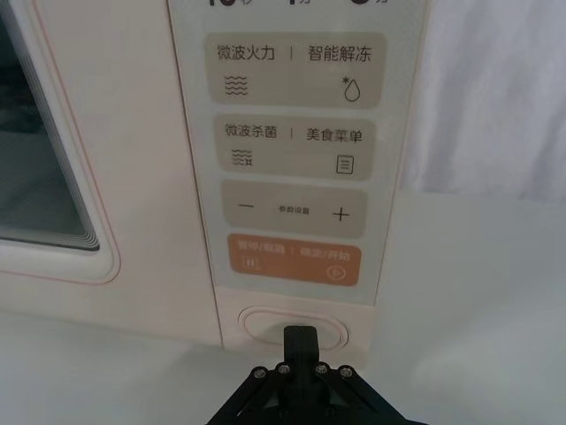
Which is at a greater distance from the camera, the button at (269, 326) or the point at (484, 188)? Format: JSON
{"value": "point at (484, 188)"}

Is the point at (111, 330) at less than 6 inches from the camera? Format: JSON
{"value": false}

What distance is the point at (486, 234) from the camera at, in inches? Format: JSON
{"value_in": 13}

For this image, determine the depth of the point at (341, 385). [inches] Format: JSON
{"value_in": 5}

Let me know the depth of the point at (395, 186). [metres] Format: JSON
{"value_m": 0.13}

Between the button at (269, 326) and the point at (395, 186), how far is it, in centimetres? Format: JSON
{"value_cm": 10}

